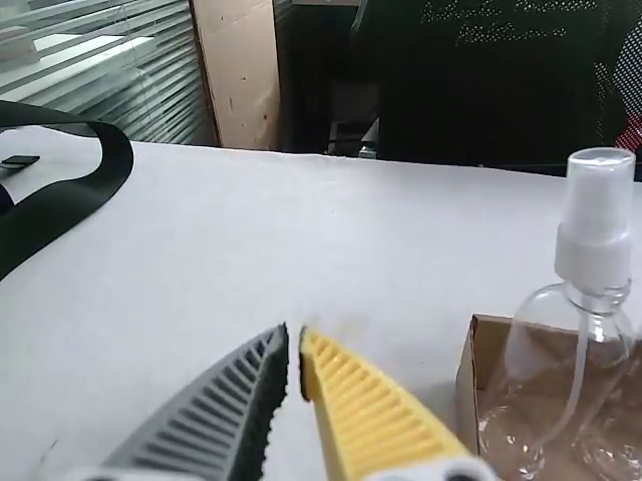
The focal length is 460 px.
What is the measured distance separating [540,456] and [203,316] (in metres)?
0.185

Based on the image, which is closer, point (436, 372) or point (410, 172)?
point (436, 372)

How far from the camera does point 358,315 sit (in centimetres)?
27.6

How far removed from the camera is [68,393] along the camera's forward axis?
0.774ft

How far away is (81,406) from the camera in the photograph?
23.1cm

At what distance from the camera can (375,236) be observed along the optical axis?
0.325 meters

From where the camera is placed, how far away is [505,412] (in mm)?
208

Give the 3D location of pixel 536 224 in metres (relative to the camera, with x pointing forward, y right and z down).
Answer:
(0.346, 0.168, -0.008)

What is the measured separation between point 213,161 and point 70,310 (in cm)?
16.9

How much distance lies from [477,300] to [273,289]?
0.130 metres

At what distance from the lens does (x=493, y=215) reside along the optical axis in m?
0.348

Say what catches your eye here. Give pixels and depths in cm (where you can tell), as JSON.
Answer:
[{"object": "box", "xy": [482, 372]}, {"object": "capped bottle", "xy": [582, 332]}, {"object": "black strap", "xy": [70, 191], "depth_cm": 33.7}]

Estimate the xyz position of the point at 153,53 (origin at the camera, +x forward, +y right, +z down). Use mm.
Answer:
(818, -287, -327)

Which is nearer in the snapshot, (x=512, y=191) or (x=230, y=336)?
(x=230, y=336)

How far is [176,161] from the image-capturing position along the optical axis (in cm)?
38.6

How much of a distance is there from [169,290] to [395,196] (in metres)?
0.185

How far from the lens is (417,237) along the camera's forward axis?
327 millimetres

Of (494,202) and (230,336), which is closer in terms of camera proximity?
(230,336)
